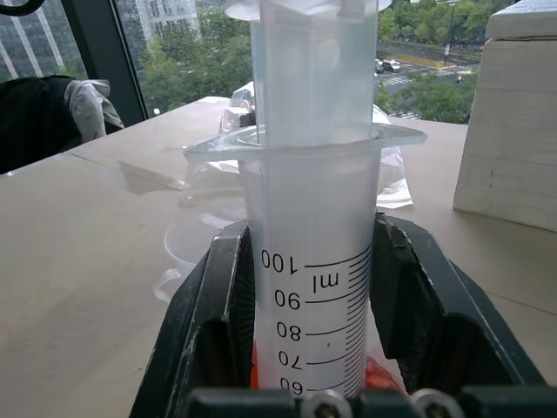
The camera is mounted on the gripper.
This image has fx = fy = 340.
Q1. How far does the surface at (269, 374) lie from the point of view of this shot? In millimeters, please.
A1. about 95 millimetres

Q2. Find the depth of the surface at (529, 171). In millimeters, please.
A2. about 298 millimetres

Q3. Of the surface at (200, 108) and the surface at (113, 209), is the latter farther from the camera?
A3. no

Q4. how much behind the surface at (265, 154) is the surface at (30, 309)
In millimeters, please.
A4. about 215 millimetres

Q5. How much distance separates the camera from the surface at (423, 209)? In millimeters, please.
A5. about 352 millimetres

